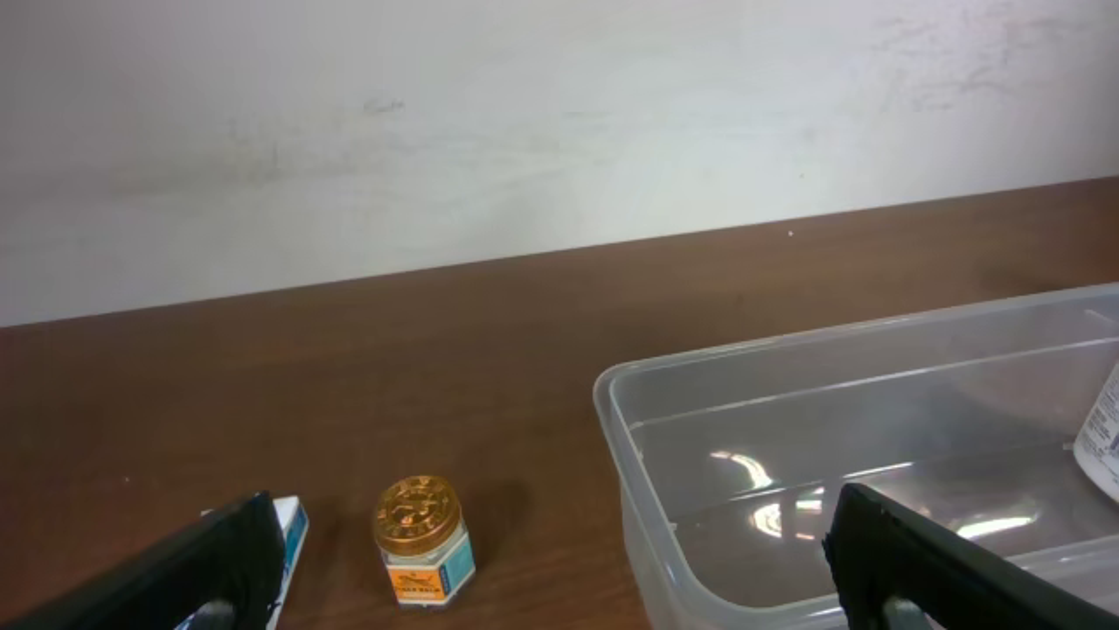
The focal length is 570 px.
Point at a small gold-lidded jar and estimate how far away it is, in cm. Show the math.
Location: (422, 534)
Edges: (382, 552), (465, 530)
Span in the image = √((465 - 382)² + (552 - 530)²) = 86 px
True span ≈ 3.8 cm
Depth = focal length · true span / span in the image = 570 · 3.8 / 86 = 25.2 cm
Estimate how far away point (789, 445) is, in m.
0.298
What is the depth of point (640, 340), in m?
0.464
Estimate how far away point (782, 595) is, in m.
0.261
